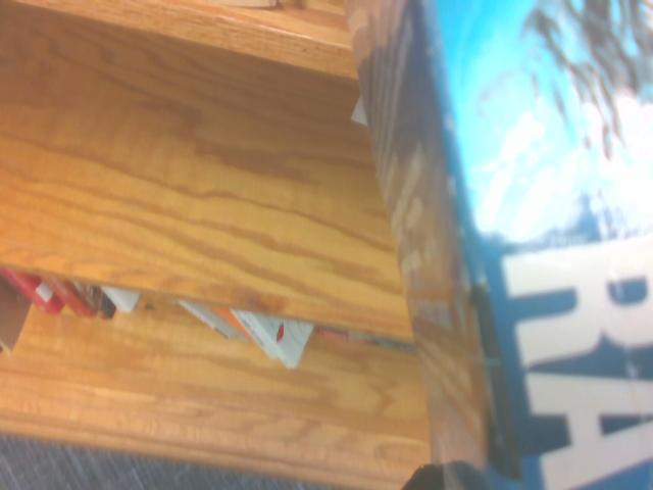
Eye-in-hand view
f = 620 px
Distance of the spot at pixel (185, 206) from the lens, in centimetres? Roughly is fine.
In this image, the depth of the spot at pixel (185, 206) is roughly 61 cm.

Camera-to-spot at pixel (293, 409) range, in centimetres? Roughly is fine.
From the viewpoint of this photo, the spot at pixel (293, 409) is 92 cm away.

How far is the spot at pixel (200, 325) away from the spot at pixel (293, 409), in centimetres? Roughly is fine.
The estimated distance from the spot at pixel (293, 409) to the spot at pixel (200, 325) is 19 cm.

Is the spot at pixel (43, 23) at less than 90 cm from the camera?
yep

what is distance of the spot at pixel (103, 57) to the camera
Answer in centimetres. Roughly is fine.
Looking through the camera, the spot at pixel (103, 57) is about 67 cm away.

